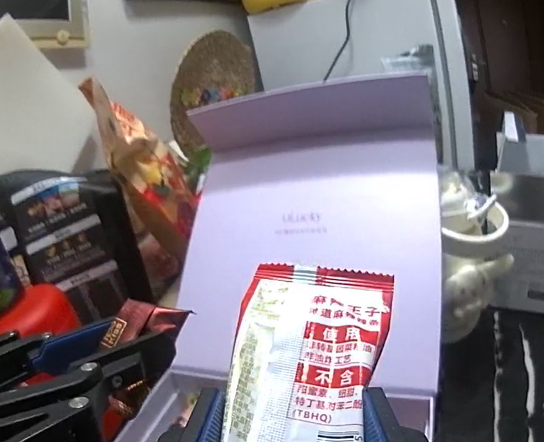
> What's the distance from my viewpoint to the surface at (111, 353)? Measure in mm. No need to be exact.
141 mm
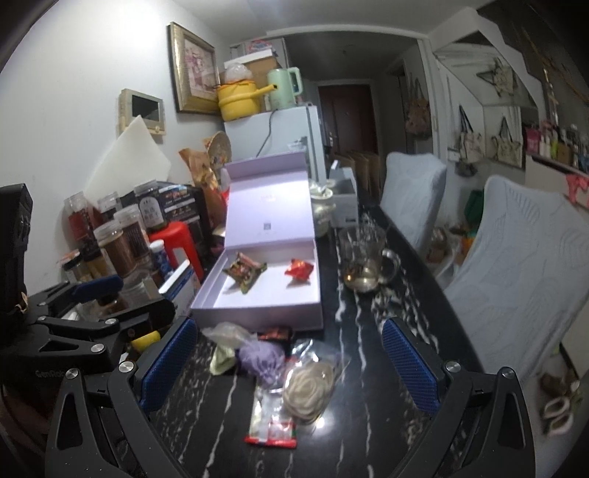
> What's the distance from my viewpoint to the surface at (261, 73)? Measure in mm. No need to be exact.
1040 mm
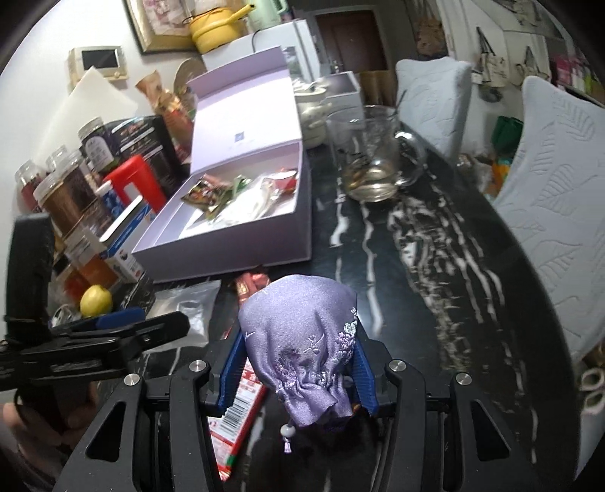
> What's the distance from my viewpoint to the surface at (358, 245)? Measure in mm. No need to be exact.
234 mm
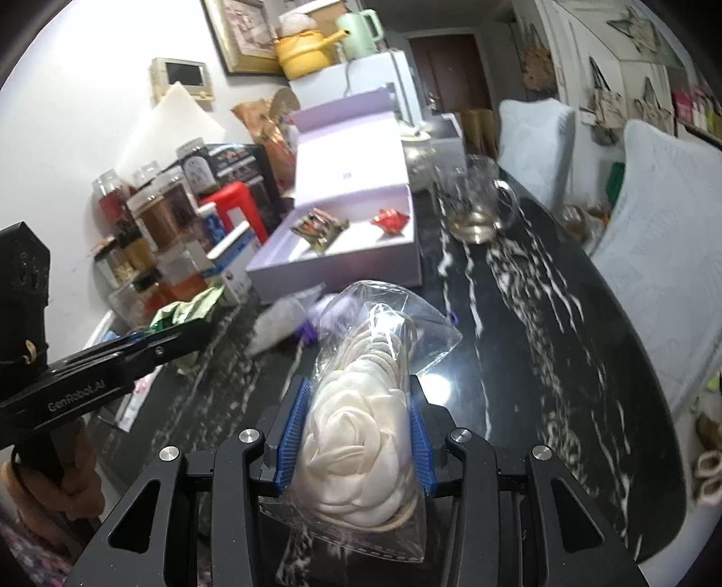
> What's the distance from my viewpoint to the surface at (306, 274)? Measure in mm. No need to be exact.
339 mm
